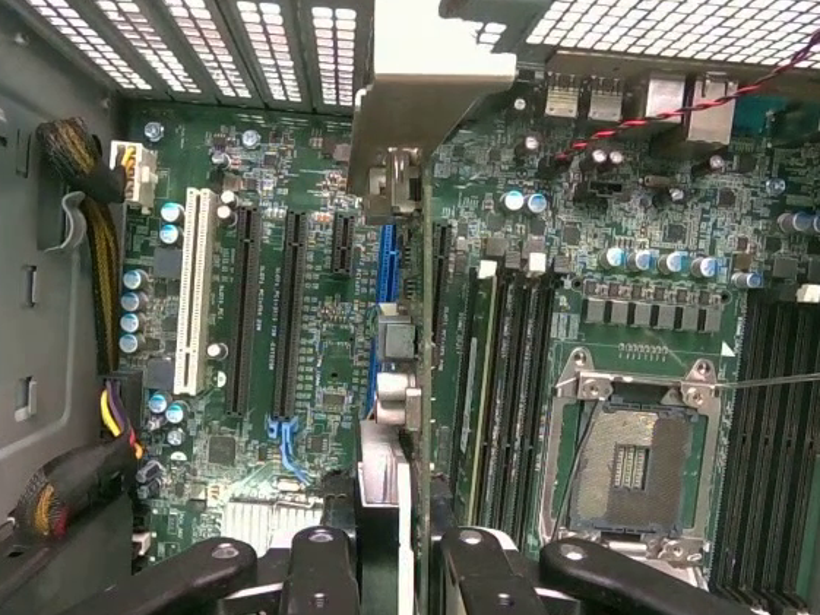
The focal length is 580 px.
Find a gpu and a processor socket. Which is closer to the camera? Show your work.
Gpu: pixel (402, 408), depth ≈ 13.2 cm
Processor socket: pixel (632, 466), depth ≈ 25.5 cm
Compare the depths: 13.2 < 25.5
Closer to the camera: gpu
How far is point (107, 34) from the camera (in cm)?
17.8
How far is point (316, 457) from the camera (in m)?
0.254
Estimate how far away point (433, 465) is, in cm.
25.1
